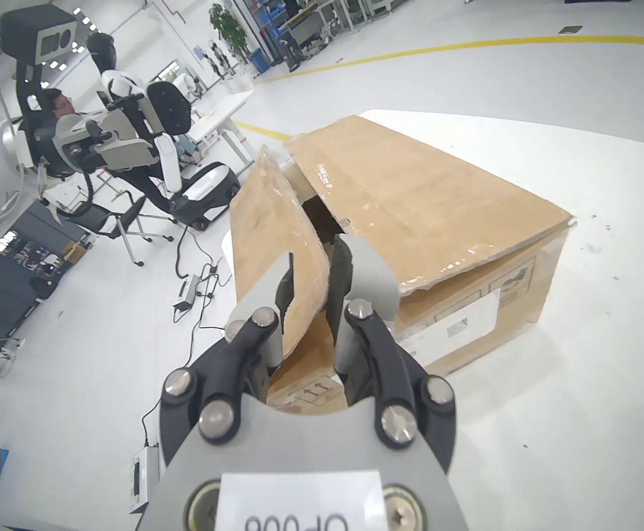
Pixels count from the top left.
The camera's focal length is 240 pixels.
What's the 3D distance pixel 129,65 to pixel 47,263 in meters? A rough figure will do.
4.3 metres.
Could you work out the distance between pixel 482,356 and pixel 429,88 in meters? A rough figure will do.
2.1 metres.
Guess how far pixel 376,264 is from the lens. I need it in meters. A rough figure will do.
0.1 metres.
